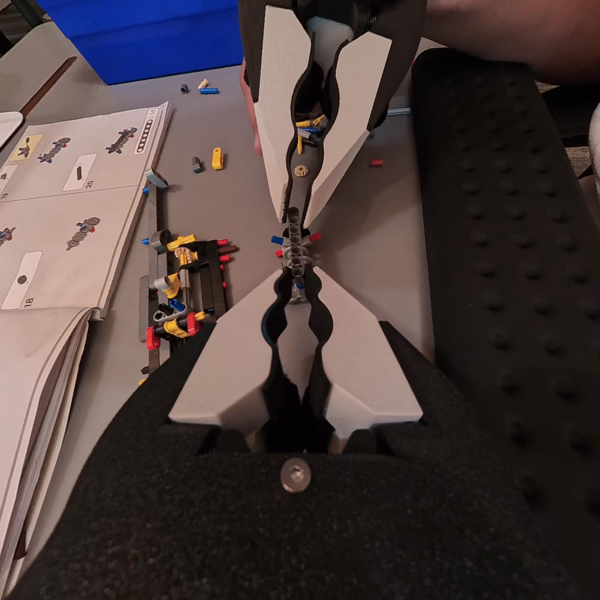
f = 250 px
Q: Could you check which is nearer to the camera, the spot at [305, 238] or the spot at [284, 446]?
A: spot at [284, 446]
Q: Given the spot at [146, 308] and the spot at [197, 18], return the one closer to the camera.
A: spot at [146, 308]
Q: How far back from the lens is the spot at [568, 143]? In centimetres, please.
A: 25.1
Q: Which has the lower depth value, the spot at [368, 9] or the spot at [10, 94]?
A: spot at [368, 9]
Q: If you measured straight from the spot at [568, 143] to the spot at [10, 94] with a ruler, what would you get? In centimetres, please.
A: 73.1
